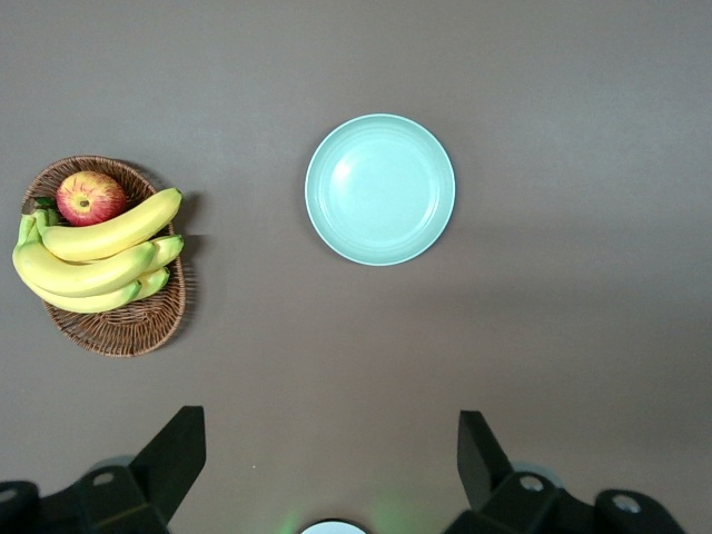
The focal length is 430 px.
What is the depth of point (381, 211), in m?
0.59
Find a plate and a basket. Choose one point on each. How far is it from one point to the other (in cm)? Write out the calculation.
Plate: pixel (379, 188), depth: about 58.7 cm
Basket: pixel (129, 330), depth: about 62.5 cm
Offset across the image: about 41.4 cm
Depth offset = 62.5 - 58.7 = 3.8 cm
Distance = sqrt(offset across the image^2 + depth offset^2) = sqrt(41.4^2 + 3.8^2) = 41.6 cm
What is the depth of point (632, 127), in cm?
57.3
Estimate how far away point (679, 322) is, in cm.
62.8
